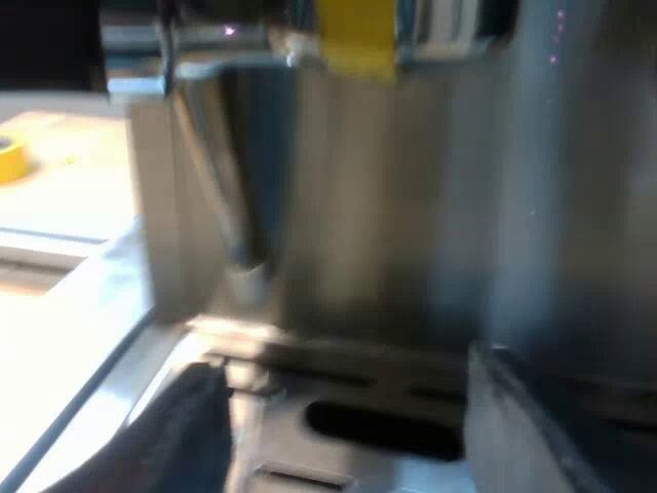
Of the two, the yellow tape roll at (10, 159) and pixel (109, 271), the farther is the yellow tape roll at (10, 159).
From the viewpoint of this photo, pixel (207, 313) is 265 millimeters away.
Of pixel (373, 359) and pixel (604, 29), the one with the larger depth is pixel (373, 359).
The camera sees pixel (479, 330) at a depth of 239 millimeters.
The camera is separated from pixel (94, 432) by 209 millimeters.
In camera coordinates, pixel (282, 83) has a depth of 212 millimeters.
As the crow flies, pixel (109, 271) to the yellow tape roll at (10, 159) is 264 millimeters.
